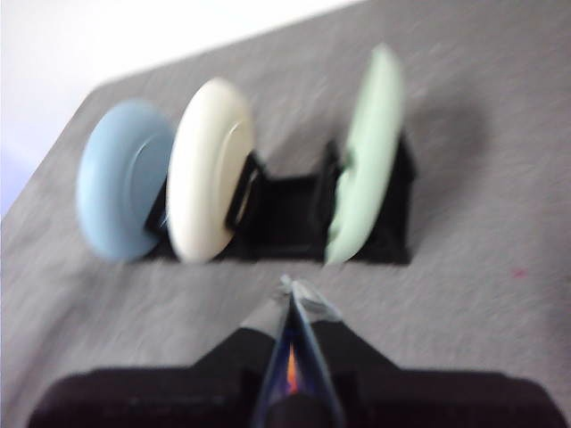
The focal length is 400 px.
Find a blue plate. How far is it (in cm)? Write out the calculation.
Location: (120, 178)
Endpoints: (110, 258), (134, 99)
Span in pixels = sqrt((134 - 110)^2 + (258 - 99)^2) = 161 px
Physical span ≈ 18.8 cm
Depth = focal length * physical span / span in pixels = 400 * 18.8 / 161 = 46.7 cm
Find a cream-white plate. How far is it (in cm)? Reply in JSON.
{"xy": [210, 164], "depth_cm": 36.1}
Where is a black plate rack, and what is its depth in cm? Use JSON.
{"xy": [290, 215], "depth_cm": 48.9}
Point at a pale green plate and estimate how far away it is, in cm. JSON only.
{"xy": [366, 152], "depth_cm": 26.8}
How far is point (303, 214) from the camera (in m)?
0.482
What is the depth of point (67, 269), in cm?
63.1
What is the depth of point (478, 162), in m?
0.418
